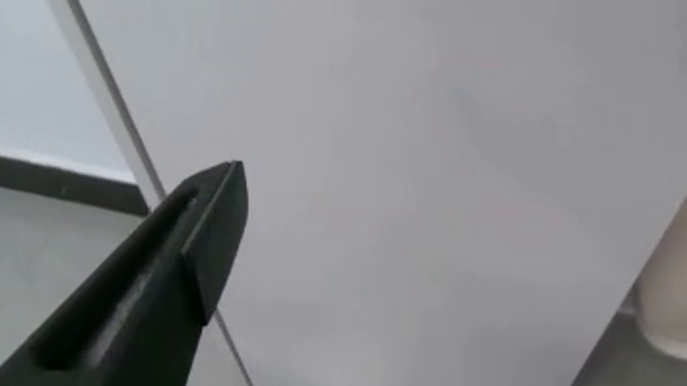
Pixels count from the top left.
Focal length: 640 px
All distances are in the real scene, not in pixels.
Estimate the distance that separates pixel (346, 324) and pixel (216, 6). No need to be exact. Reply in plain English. Roughly 248 mm.
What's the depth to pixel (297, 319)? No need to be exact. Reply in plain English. Somewhere near 453 mm.
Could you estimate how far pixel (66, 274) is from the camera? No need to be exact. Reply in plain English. 767 mm from the camera.
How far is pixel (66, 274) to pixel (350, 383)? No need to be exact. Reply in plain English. About 406 mm, straight-line.
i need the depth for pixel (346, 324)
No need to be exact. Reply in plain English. It's 444 mm away.
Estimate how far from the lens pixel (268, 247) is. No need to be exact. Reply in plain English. Around 391 mm.
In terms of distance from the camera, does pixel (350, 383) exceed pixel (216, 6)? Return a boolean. True
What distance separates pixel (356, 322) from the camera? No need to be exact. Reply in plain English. It's roughly 439 mm from the lens.
